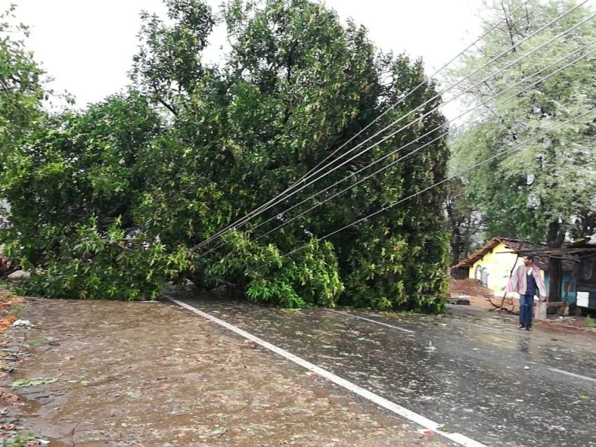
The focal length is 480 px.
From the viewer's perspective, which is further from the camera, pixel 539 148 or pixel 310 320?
pixel 539 148

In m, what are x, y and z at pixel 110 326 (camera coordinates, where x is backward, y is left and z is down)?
(-7.94, 3.12, 1.71)

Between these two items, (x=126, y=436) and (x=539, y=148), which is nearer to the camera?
(x=126, y=436)

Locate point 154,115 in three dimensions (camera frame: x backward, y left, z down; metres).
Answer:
(-13.27, 3.97, -3.00)

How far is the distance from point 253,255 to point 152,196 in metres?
2.98

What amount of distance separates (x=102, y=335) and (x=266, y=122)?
7.48 metres

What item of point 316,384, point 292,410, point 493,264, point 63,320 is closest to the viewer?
point 292,410

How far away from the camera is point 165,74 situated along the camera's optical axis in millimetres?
13541

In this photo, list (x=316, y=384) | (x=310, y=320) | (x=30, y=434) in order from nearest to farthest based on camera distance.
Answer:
(x=30, y=434)
(x=316, y=384)
(x=310, y=320)

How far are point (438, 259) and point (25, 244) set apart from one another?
36.3 feet

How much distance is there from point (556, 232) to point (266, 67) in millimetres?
10979

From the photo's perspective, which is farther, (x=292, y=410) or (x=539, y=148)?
(x=539, y=148)

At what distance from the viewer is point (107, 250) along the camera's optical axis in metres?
11.8

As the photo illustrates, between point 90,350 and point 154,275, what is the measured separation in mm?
5769

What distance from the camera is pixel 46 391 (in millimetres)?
4400

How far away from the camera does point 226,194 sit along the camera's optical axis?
41.5ft

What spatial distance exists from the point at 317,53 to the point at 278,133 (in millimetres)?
2319

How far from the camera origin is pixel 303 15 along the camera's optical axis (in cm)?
1317

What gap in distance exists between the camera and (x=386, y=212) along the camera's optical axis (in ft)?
44.3

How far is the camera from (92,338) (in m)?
6.85

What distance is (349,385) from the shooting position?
5075mm

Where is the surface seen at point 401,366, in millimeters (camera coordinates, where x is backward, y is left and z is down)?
(-6167, -1307, 1811)

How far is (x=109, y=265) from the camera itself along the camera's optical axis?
11.8 meters
